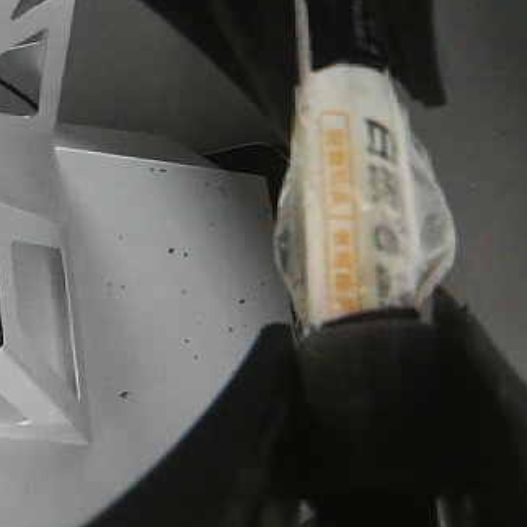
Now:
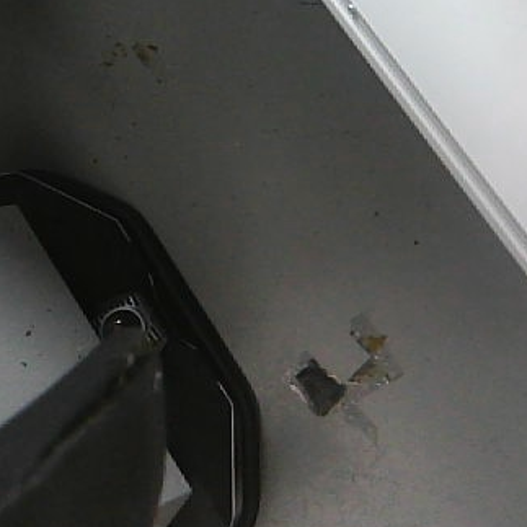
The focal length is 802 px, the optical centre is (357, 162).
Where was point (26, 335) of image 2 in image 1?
[240, 302]
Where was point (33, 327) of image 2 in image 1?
[247, 296]
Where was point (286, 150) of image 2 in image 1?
[518, 209]
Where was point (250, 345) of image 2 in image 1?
hidden
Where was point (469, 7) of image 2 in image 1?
out of view
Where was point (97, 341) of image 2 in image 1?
[292, 330]
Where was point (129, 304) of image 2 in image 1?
hidden
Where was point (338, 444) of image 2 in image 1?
hidden
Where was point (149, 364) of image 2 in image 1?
on the gripper
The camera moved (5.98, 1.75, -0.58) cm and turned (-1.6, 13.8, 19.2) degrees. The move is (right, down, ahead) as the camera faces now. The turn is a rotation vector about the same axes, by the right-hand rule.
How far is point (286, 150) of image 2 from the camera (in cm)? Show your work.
Match in image 1: (518, 209)
Lens distortion: small
Corrected for the turn = (518, 209) rotated by (1.6, -13.8, -19.2) degrees = (329, 164)
Parallax in x = 329 - 286 = 43 px
Pixels from centre = 329 - 357 = -28 px
Depth = (focal length * move right - pixels from centre * move ahead) / parallax = (802 * 5.98 - (-28) * (-0.58)) / 43 = (4795.96 - 16.24) / 43 = 4779.72 / 43 = 111.2 cm
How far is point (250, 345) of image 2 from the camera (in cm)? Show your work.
Match in image 1: hidden, so can't triangulate
Depth by eye: about 106.8 cm
